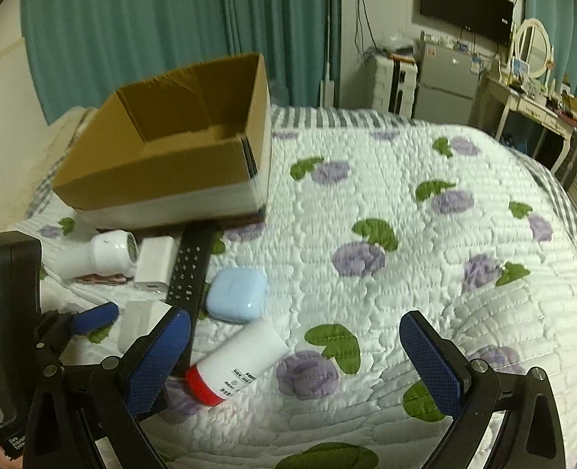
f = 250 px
From the camera, how far is the surface at (375, 86), in millimeters?
Answer:
1242mm
Along the viewing direction, how far away is the surface at (475, 247), in millimeters?
Answer:
169mm
whats closer to the camera the surface at (406, 39) or the surface at (306, 79)
Answer:
the surface at (406, 39)
What depth does the camera see the surface at (170, 160) at, in millimeters?
Answer:
159mm
Who is nearer to the camera, the surface at (470, 186) or the surface at (447, 134)?
Answer:
the surface at (470, 186)
How far would I have to move to get from the surface at (375, 86) to the surface at (470, 186) in a straight line, in millimeters?
Answer:
1359mm
